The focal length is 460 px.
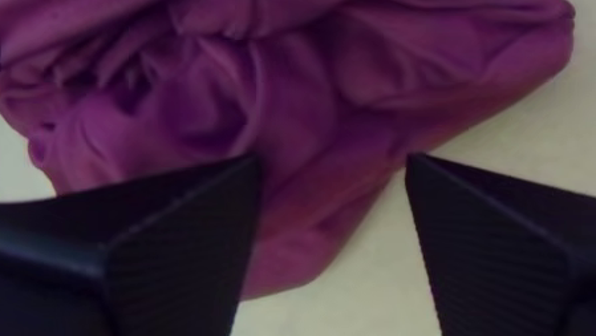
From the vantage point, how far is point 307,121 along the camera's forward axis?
124 mm

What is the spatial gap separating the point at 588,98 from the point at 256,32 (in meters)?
0.141

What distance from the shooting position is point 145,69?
0.138m

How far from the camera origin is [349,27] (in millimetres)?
120

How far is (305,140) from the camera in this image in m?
0.124

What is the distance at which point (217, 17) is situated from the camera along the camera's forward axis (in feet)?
0.388

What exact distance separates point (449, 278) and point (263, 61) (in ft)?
0.238

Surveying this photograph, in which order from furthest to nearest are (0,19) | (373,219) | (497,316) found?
(373,219)
(0,19)
(497,316)

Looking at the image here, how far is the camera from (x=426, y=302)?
193 mm

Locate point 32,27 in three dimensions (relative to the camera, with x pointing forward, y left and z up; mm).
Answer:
(137, 96, 43)

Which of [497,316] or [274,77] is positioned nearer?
[497,316]

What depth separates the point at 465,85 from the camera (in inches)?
4.74

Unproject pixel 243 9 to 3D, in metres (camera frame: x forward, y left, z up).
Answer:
(0.113, 0.015, 0.040)

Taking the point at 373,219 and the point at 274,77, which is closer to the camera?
the point at 274,77

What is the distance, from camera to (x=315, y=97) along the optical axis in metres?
0.125

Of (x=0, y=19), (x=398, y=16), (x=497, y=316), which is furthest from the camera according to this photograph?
(x=0, y=19)

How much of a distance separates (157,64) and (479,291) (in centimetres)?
11.0

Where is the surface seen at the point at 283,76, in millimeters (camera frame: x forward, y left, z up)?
(122, 4, 25)

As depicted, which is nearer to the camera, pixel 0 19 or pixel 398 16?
pixel 398 16

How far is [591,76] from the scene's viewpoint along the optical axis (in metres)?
0.161

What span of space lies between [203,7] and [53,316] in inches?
3.88

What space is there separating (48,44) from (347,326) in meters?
0.170

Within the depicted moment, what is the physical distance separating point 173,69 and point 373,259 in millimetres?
116
